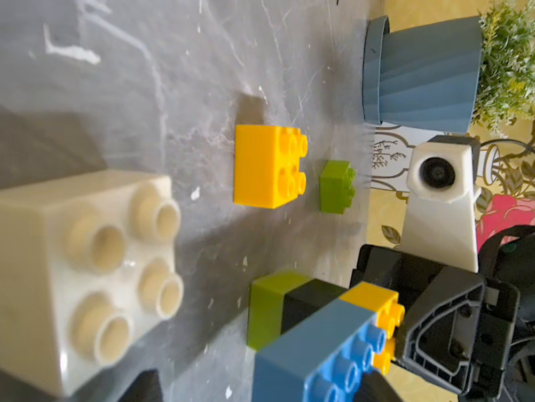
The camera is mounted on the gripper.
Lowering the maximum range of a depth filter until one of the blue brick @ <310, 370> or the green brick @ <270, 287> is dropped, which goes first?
the green brick
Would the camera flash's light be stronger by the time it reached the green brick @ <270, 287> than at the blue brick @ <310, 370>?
no
